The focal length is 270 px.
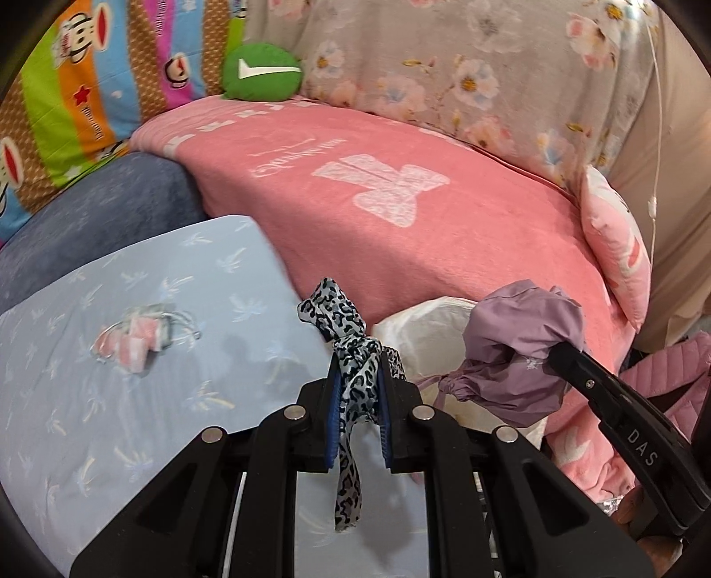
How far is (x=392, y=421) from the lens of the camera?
0.243 ft

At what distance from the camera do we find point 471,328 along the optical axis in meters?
0.162

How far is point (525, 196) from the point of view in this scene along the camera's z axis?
2.023 ft

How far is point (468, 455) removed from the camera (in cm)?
5.6

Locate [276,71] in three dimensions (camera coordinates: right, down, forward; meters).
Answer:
(-0.354, -0.906, 0.821)

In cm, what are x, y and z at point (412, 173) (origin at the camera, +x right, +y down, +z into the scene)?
(11.1, -25.8, 55.6)

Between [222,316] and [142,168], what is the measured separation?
0.636m

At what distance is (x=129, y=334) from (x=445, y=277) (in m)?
0.411

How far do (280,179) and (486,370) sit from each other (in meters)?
0.446

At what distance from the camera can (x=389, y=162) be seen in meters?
0.572

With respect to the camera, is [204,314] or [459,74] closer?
[204,314]

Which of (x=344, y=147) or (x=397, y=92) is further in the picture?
(x=397, y=92)

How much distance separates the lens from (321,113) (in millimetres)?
793

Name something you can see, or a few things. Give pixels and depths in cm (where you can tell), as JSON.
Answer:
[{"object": "pink blanket", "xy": [400, 213], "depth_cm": 43.3}, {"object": "grey-blue cushion", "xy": [88, 222]}, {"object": "leopard-print ribbon", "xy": [331, 311], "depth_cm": 12.0}, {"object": "basket", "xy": [421, 329], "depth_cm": 38.5}, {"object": "pouch", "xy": [520, 351], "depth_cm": 13.9}, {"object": "green cushion", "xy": [262, 71], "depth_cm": 79.5}]

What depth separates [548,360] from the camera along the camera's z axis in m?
0.138

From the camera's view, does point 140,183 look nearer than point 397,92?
Yes

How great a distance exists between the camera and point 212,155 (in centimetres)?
50.1

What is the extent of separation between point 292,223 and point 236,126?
45.9cm
